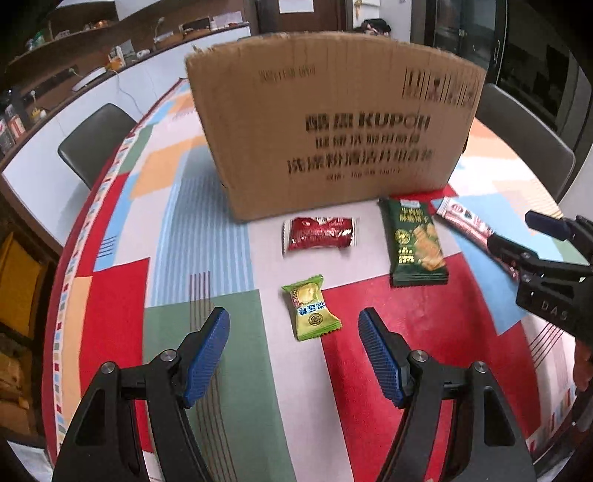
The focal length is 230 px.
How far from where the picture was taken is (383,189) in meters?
0.20

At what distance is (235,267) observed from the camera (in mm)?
185

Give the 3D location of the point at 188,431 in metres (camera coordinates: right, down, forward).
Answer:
(-0.031, 0.052, 0.046)

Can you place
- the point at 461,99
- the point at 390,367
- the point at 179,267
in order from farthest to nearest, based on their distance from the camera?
the point at 179,267 → the point at 461,99 → the point at 390,367

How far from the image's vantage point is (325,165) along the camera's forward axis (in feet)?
0.54

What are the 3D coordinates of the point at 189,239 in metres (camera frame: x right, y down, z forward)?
(-0.101, -0.013, 0.206)

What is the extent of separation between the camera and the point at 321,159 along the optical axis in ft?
0.52

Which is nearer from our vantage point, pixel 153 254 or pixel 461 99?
pixel 461 99

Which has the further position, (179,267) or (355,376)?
(179,267)

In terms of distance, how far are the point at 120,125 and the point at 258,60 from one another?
35.50 inches

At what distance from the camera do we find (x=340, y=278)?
172 millimetres

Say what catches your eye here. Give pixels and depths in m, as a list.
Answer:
- brown cardboard box (333, 125): 0.136 m
- dark green cracker pack (416, 241): 0.172 m
- small green candy (310, 308): 0.148 m
- red snack packet (318, 233): 0.177 m

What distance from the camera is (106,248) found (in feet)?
0.69

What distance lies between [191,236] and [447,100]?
0.26m

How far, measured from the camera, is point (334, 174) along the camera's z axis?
0.573 ft

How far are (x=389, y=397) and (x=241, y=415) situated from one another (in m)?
0.10

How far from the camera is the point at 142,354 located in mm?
146

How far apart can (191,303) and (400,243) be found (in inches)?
7.00
